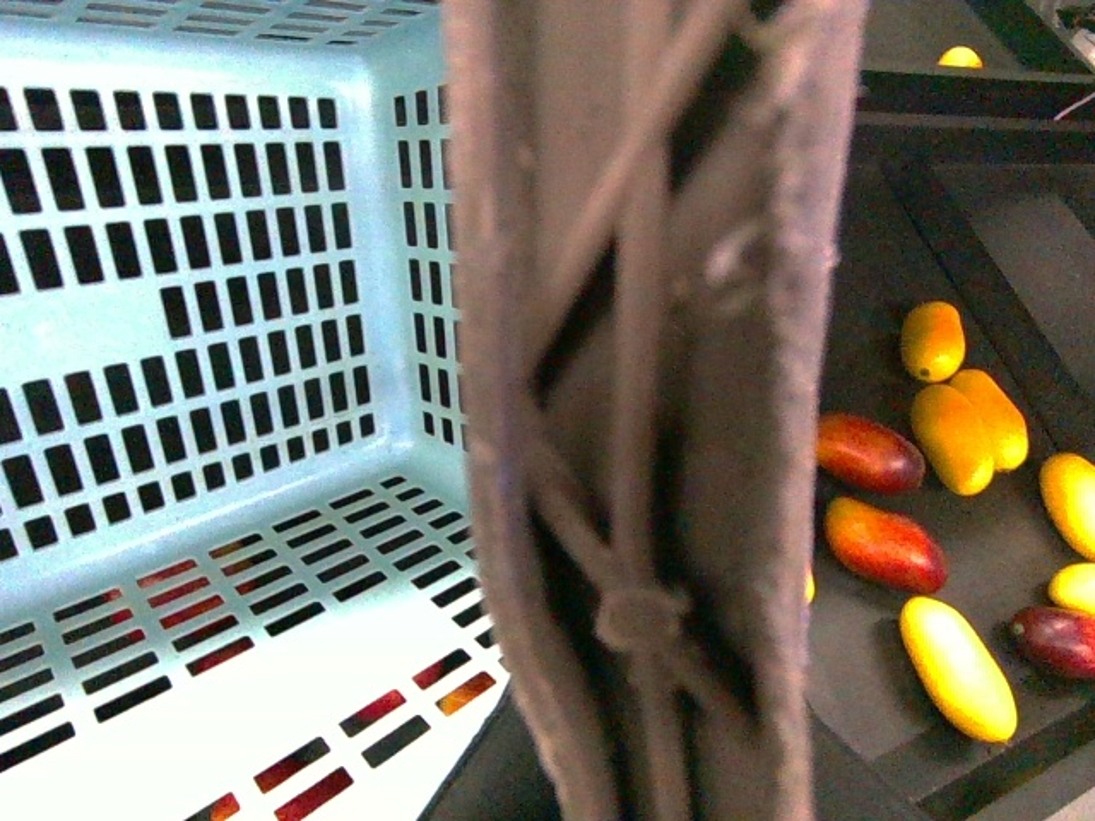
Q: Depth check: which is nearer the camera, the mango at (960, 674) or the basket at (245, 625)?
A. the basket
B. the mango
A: A
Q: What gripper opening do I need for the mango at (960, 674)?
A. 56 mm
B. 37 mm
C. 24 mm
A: A
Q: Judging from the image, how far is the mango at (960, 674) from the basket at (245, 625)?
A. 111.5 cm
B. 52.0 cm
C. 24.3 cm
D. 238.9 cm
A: B
